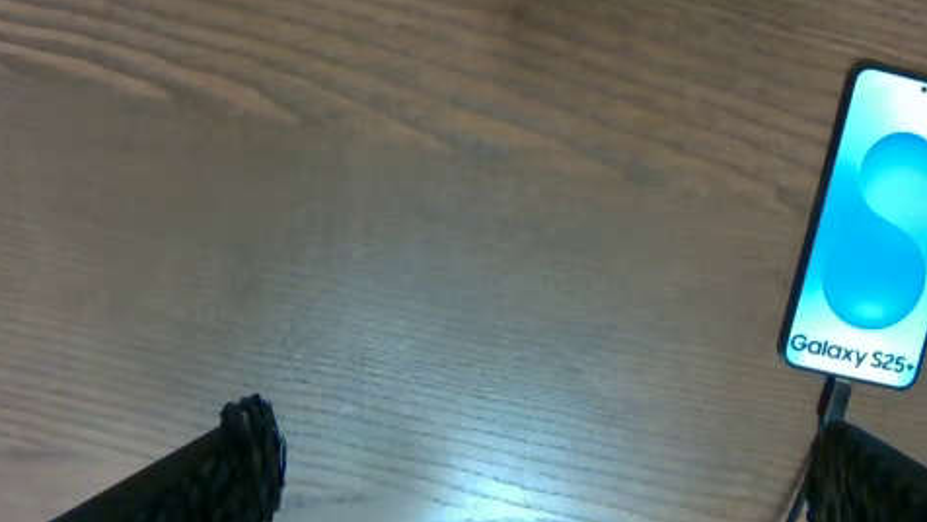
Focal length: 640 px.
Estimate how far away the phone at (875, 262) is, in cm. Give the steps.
Real size ≈ 15.8 cm
Edge pixels: (845, 377), (924, 76)
Apparent size = √((924 − 845)² + (377 − 76)²) = 311 px
Depth = focal length × real size ÷ apparent size = 640 × 15.8 ÷ 311 = 32.5 cm
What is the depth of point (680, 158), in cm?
31.9
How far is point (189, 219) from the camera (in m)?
0.30
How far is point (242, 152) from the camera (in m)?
0.30
